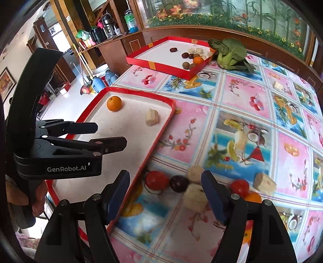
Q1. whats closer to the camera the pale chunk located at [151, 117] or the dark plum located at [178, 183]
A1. dark plum

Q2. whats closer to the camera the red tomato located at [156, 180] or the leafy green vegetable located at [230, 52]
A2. red tomato

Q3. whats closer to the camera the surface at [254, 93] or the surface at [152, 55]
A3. surface at [254, 93]

